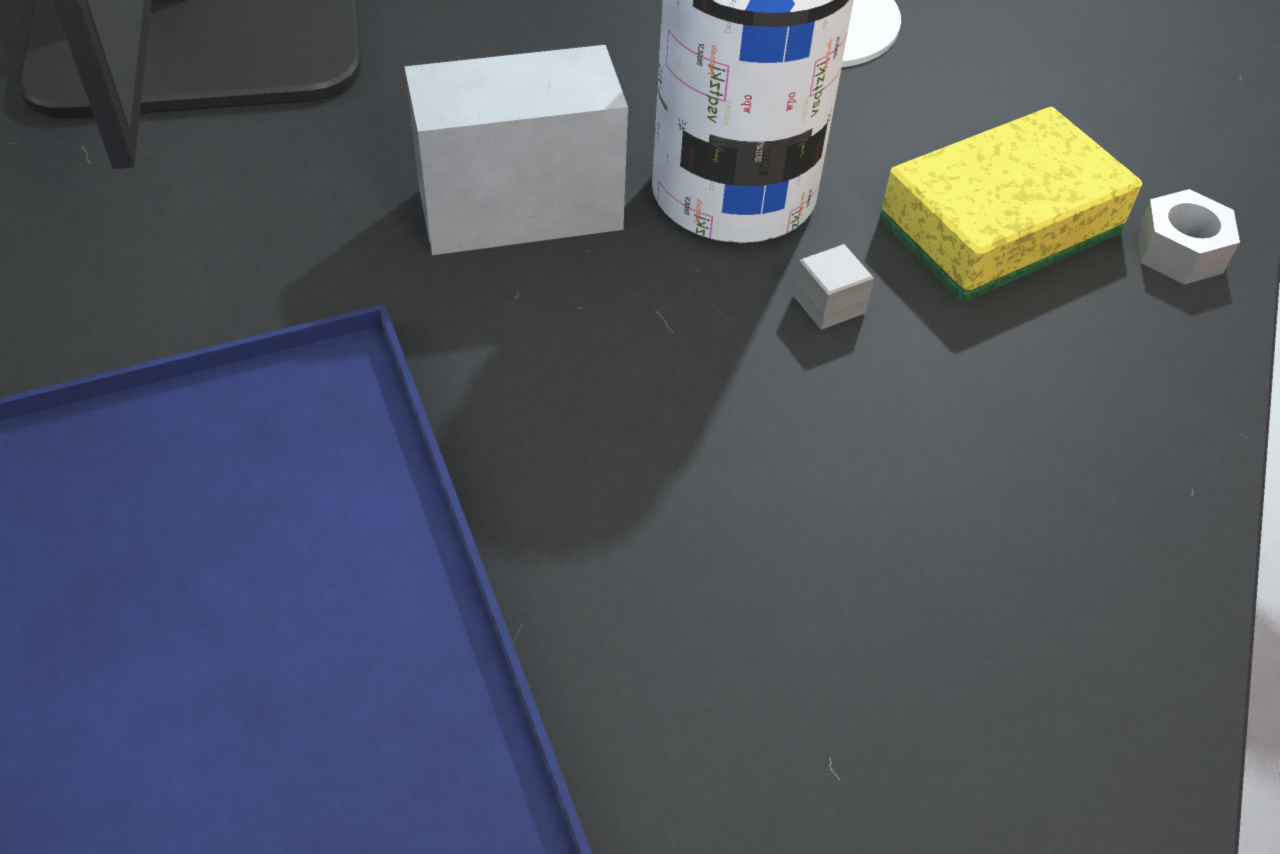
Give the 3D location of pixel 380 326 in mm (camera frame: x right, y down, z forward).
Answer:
(-114, -44, 576)

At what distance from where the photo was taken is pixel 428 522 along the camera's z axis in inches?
20.17

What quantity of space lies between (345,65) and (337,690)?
35.5 cm

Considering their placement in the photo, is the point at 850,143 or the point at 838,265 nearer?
the point at 838,265

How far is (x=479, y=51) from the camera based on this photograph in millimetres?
708

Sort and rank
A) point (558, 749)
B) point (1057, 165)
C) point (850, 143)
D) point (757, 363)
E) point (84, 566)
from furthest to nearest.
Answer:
point (850, 143) → point (1057, 165) → point (757, 363) → point (84, 566) → point (558, 749)

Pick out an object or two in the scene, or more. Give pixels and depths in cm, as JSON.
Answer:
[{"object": "block", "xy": [519, 147], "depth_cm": 57.3}, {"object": "cube", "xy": [832, 286], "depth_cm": 57.2}]

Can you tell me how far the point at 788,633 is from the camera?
0.491 meters

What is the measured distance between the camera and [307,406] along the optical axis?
1.792 ft

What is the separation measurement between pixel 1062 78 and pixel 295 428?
1.478ft

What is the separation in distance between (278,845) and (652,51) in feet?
1.511

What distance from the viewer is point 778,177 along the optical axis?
0.587m

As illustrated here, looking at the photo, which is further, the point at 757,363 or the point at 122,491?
the point at 757,363

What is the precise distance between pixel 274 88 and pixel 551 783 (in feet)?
1.303

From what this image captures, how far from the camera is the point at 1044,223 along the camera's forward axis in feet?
1.940

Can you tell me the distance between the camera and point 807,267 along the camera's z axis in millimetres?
580

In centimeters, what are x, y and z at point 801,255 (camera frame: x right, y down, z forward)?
(7.6, -8.1, 61.8)

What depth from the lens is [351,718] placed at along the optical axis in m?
0.459
